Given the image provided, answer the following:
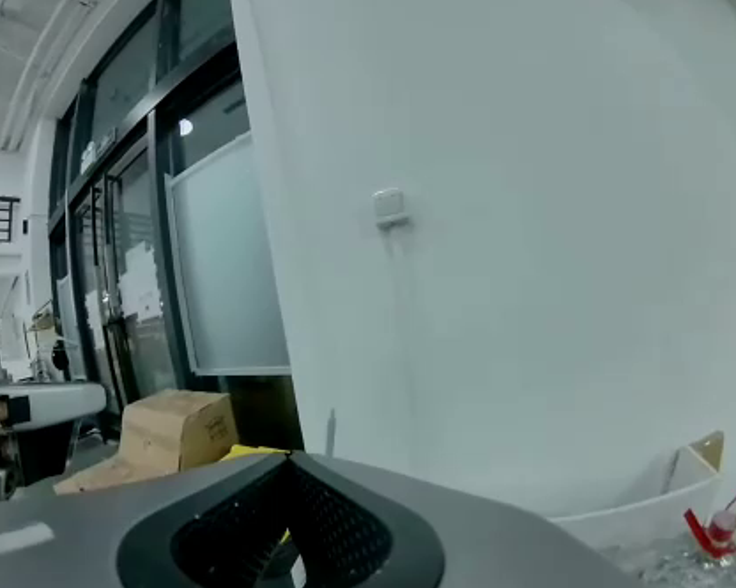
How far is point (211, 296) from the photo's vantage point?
1207 mm

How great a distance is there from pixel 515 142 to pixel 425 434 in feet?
2.481

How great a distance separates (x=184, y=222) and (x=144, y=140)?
0.816 metres

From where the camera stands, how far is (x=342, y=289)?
71.9 centimetres

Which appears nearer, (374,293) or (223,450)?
(374,293)

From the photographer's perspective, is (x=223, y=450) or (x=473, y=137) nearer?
(x=473, y=137)

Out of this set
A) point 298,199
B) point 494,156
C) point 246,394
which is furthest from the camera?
point 246,394

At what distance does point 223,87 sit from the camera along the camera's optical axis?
3.841 ft

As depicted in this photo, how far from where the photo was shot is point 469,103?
2.047 feet

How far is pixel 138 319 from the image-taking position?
134.4 cm

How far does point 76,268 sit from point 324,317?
2683mm

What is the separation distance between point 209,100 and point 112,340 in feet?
5.949

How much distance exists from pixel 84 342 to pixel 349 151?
269.8 centimetres

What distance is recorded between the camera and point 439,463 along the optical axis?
0.652 m

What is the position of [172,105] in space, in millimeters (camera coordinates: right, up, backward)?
(-1119, 1245, -1219)

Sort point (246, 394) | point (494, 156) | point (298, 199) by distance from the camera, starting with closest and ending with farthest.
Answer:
point (494, 156) < point (298, 199) < point (246, 394)

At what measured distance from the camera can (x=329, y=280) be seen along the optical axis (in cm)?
72.6

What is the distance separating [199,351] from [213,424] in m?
0.561

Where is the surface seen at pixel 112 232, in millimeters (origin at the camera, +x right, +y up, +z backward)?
(-1845, 533, -1405)

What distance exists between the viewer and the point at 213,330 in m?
1.210

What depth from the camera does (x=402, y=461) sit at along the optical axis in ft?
2.222

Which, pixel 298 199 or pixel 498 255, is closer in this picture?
pixel 498 255

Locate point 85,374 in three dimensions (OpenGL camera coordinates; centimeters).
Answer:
(-247.3, -67.1, -145.8)
